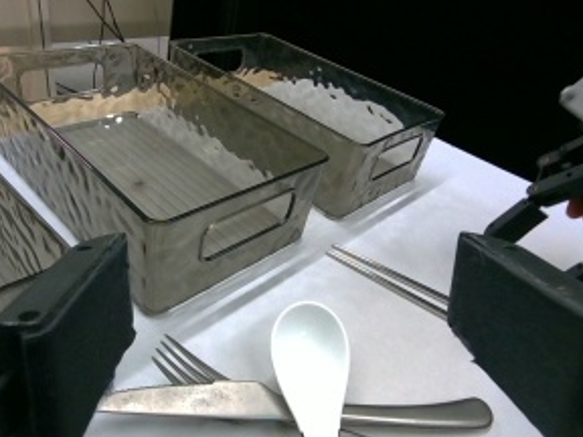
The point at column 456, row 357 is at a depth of 0.299 m.
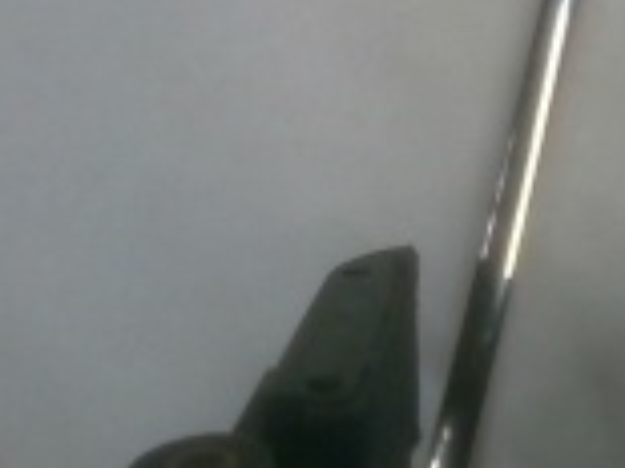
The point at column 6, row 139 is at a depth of 0.130 m.
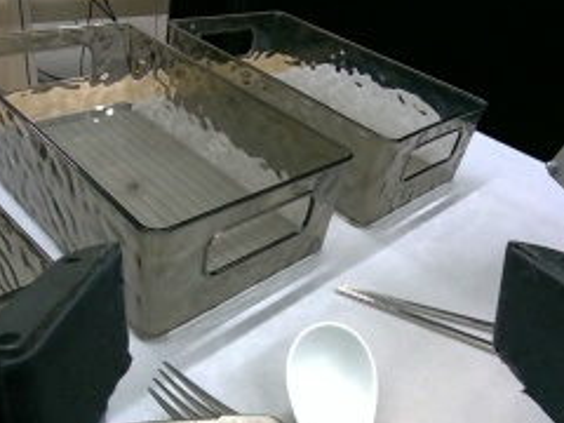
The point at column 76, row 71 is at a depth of 0.439 m.
